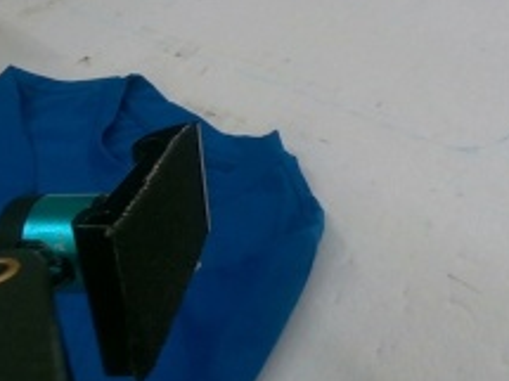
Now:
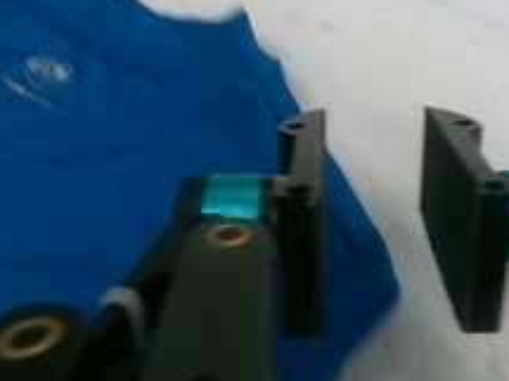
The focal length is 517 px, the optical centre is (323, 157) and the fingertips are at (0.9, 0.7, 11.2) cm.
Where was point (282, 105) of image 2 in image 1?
[297, 180]
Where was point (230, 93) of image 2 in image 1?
[268, 174]
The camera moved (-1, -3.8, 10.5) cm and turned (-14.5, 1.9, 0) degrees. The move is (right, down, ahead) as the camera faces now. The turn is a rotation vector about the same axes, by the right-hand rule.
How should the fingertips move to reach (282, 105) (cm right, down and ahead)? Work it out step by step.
Same point in image 1: (297, 180)
Lens distortion: small
With the camera's turn undone = (297, 180) rotated by (14.5, -1.9, 0) degrees = (279, 47)
Parallax in y = 47 - 105 = -58 px
Pixels from centre = 47 - 157 = -110 px
Depth = (focal length * move down - pixels from centre * move ahead) / parallax = (517 * (-3.8) - (-110) * 10.5) / (-58) = (-1964.6 - (-1155)) / (-58) = -809.6 / (-58) = 14.0 cm
Right of the camera = (x - centre x) * depth / focal length = (282 - 323) * 14.0 / 517 = -1.1 cm
Down from the camera = (y - centre y) * depth / focal length = (105 - 157) * 14.0 / 517 = -1.4 cm
Offset = (right, down, depth) - fingertips = (-1.1, -1.4, 14.0) - (0.9, 0.7, 11.2) = (-2.0, -2.1, 2.8) cm
Would closing now pinch that exact spot? no
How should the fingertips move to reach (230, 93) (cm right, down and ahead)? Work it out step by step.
Same point in image 1: (268, 174)
Lens distortion: small
With the camera's turn undone = (268, 174) rotated by (14.5, -1.9, 0) degrees = (249, 41)
Parallax in y = 41 - 93 = -52 px
Pixels from centre = 41 - 157 = -116 px
Depth = (focal length * move down - pixels from centre * move ahead) / parallax = (517 * (-3.8) - (-116) * 10.5) / (-52) = (-1964.6 - (-1218)) / (-52) = -746.6 / (-52) = 14.4 cm
Right of the camera = (x - centre x) * depth / focal length = (230 - 323) * 14.4 / 517 = -2.6 cm
Down from the camera = (y - centre y) * depth / focal length = (93 - 157) * 14.4 / 517 = -1.8 cm
Offset = (right, down, depth) - fingertips = (-2.6, -1.8, 14.4) - (0.9, 0.7, 11.2) = (-3.5, -2.5, 3.2) cm
Would closing now pinch that exact spot? no
